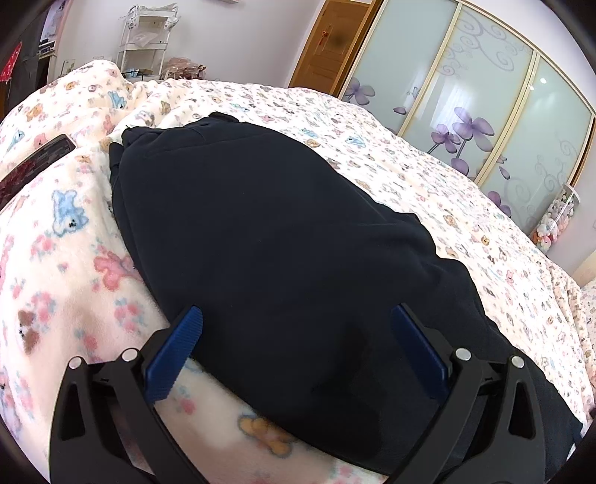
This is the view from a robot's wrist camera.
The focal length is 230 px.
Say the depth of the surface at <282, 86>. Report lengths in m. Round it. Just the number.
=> 2.8
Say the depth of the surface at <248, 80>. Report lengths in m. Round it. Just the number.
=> 2.3
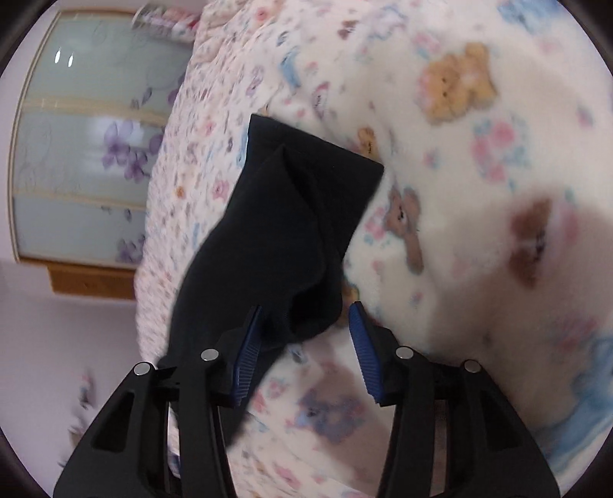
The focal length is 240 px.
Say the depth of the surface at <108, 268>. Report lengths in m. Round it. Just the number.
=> 1.9
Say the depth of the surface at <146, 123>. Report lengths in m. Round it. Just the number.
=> 1.5
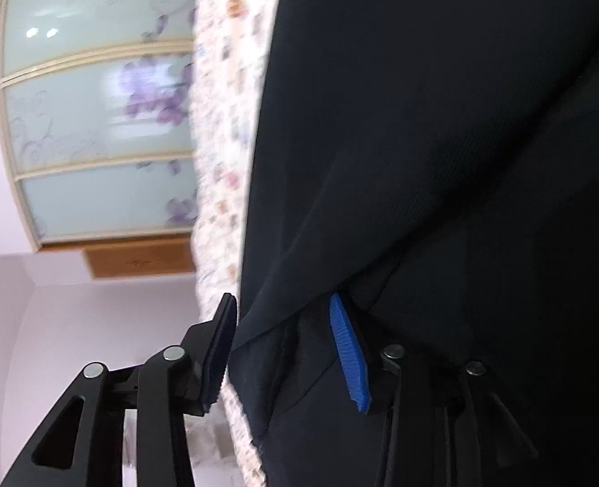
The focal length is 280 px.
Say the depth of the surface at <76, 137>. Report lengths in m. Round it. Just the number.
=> 1.5
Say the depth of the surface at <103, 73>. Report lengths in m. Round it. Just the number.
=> 1.3
